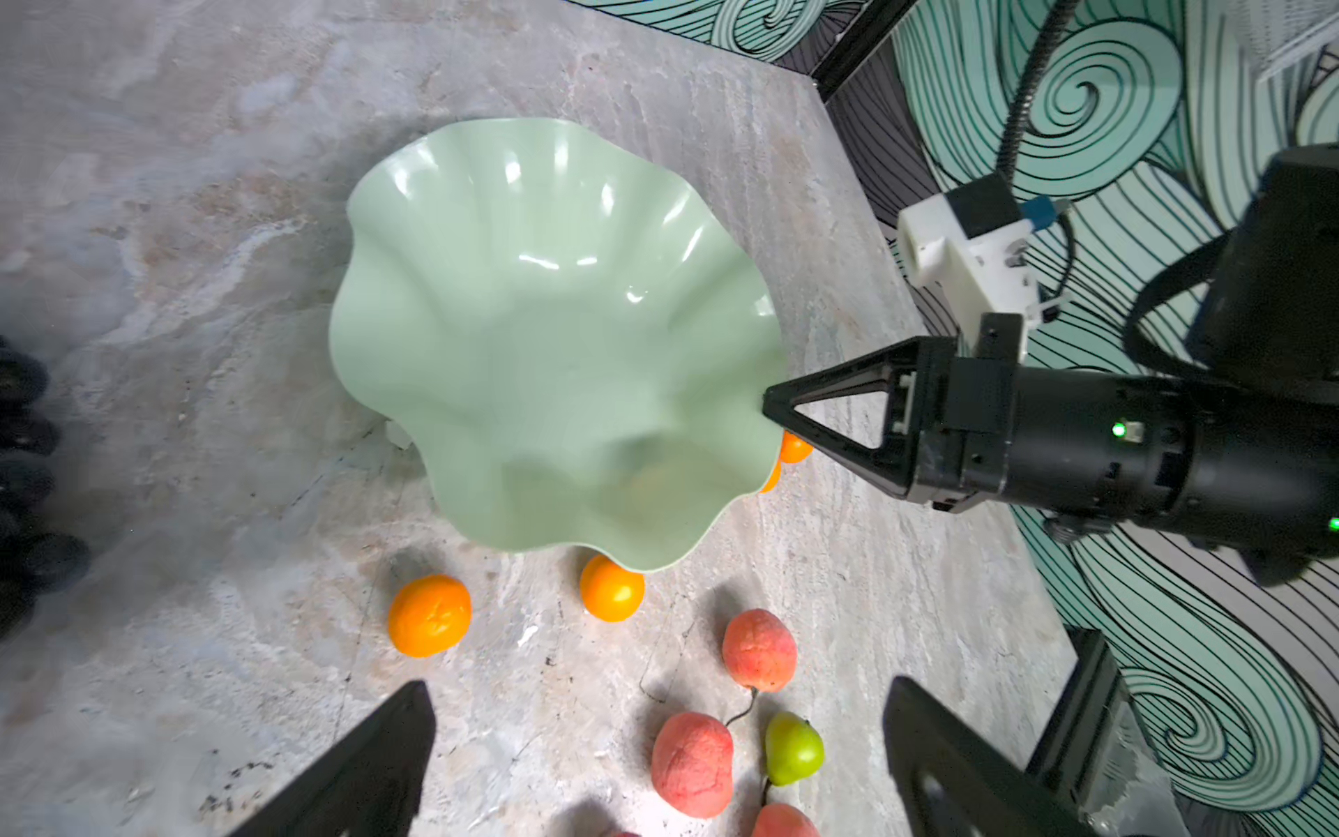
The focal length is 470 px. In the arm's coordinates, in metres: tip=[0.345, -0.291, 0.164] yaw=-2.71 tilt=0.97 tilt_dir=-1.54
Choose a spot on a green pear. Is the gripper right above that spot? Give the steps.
Green pear: at (792, 739)
Spot straight below the gripper: (489, 668)
Offset right in the image ~ 0.167 m
Offset up in the image ~ -0.038 m
Image right, in the arm's axes = (cos(yaw), sin(yaw)) = (cos(-2.71), sin(-2.71)) = (-0.908, -0.418)
Image up, in the arm's axes = (-sin(yaw), cos(yaw)) = (0.418, -0.908)
Move = offset right * image right + offset up * image up = 0.167 * (-0.908, -0.418) + (-0.038) * (0.418, -0.908) = (-0.168, -0.035) m
Goal = tip + move = (0.345, -0.291) + (-0.168, -0.035) = (0.177, -0.326) m
Length of the move = sqrt((-0.168)**2 + (-0.035)**2) = 0.172 m
Lined up (within 0.02 m)? 0.172 >= 0.02, so no
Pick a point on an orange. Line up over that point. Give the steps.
Orange: at (429, 608)
Spot straight below the gripper: (489, 668)
Offset right in the image ~ -0.032 m
Offset up in the image ~ 0.023 m
Image right, in the arm's axes = (cos(yaw), sin(yaw)) = (cos(-2.71), sin(-2.71)) = (-0.908, -0.418)
Image up, in the arm's axes = (-sin(yaw), cos(yaw)) = (0.418, -0.908)
Move = offset right * image right + offset up * image up = -0.032 * (-0.908, -0.418) + 0.023 * (0.418, -0.908) = (0.039, -0.008) m
Goal = tip + move = (0.345, -0.291) + (0.039, -0.008) = (0.384, -0.299) m
Length of the move = sqrt(0.039**2 + (-0.008)**2) = 0.040 m
Lined up already (within 0.02 m)? 0.040 >= 0.02, so no
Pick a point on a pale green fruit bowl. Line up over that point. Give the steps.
Pale green fruit bowl: at (555, 329)
Spot straight below the gripper: (489, 668)
Offset right in the image ~ 0.014 m
Offset up in the image ~ 0.174 m
Image right, in the arm's axes = (cos(yaw), sin(yaw)) = (cos(-2.71), sin(-2.71)) = (-0.908, -0.418)
Image up, in the arm's axes = (-sin(yaw), cos(yaw)) = (0.418, -0.908)
Move = offset right * image right + offset up * image up = 0.014 * (-0.908, -0.418) + 0.174 * (0.418, -0.908) = (0.060, -0.164) m
Goal = tip + move = (0.345, -0.291) + (0.060, -0.164) = (0.405, -0.455) m
Length of the move = sqrt(0.060**2 + (-0.164)**2) = 0.175 m
Lined up already (within 0.02 m)? 0.175 >= 0.02, so no
